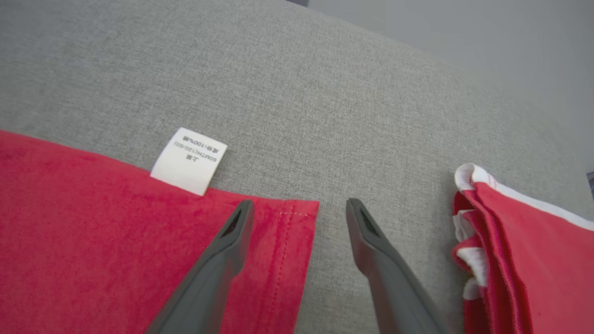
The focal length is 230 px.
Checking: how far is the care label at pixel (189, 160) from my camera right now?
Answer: About 0.111 meters
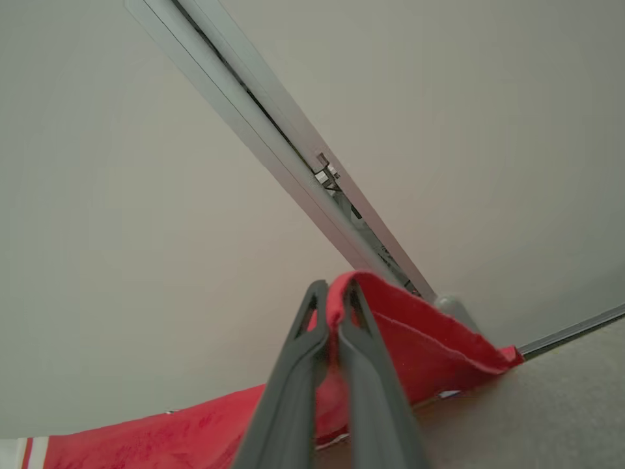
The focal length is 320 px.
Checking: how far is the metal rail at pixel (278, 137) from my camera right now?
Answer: About 0.333 meters
